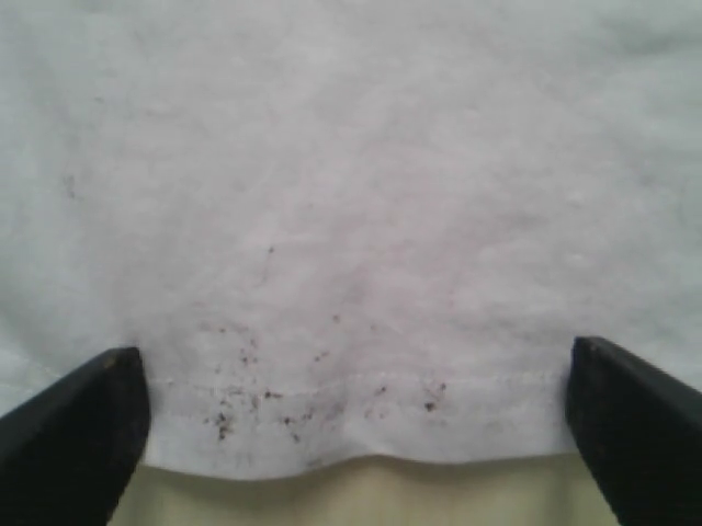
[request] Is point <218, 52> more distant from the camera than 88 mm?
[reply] yes
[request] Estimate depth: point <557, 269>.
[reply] 12.2 cm
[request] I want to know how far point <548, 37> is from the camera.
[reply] 12.2 cm
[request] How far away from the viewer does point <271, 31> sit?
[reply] 12.0 cm
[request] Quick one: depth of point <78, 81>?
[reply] 12.1 cm
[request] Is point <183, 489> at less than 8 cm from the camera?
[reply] no
